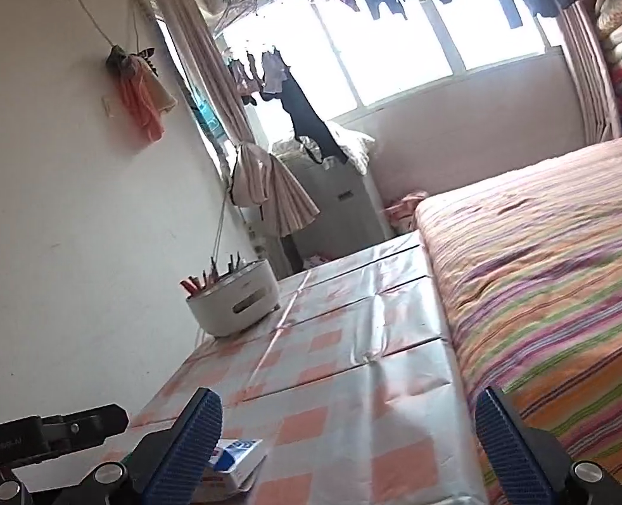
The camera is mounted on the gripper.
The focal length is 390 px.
Report the depth value at the spot at pixel 277,7. Answer in inches. Answer in JSON. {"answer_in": 89.1}
Which of the spot at pixel 613,407 or the spot at pixel 346,70 is the shorter distance from the camera? Answer in JSON. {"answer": "spot at pixel 613,407"}
what is distance of the spot at pixel 543,477 to the camera
Answer in inches. Answer in JSON. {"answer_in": 2.6}
Determine the distance from the spot at pixel 370,309 to the spot at pixel 73,82. Answer in inches. Answer in JSON. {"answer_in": 46.1}
The spot at pixel 73,82 is how far from the camera? Answer in inches. Answer in JSON. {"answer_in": 40.1}
Range to the spot at pixel 370,309? Answer in inches. Answer in JSON. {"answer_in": 25.5}
Camera distance of the spot at pixel 477,161? Answer in inches. Answer in JSON. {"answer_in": 98.1}
Based on this photo, what's the distance between the spot at pixel 613,407 and the spot at pixel 543,477? Answer in inches. Answer in JSON. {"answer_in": 11.0}
